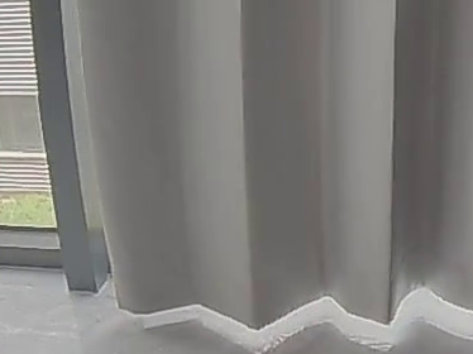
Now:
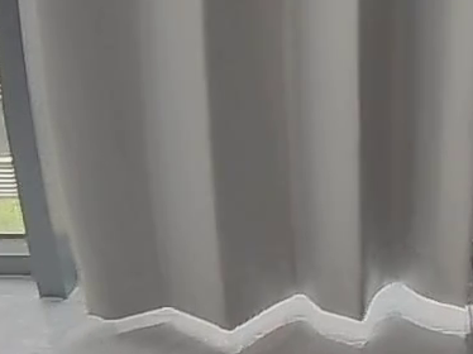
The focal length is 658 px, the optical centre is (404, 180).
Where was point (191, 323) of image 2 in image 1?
[219, 320]
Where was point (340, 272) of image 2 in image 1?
[369, 275]
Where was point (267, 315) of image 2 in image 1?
[295, 316]
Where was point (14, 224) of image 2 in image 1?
[43, 218]
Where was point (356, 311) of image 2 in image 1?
[383, 315]
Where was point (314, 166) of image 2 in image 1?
[345, 169]
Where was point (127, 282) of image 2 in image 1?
[157, 278]
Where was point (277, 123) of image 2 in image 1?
[310, 126]
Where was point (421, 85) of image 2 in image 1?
[454, 93]
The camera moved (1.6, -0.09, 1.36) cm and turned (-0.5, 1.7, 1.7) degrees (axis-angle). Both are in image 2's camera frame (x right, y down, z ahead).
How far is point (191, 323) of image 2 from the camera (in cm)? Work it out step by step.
In image 1: (219, 320)
Lens distortion: too large to triangulate
Estimated depth ≈ 111.6 cm
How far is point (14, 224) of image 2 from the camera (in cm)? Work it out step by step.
In image 1: (43, 218)
Lens distortion: too large to triangulate
Estimated depth ≈ 130.4 cm
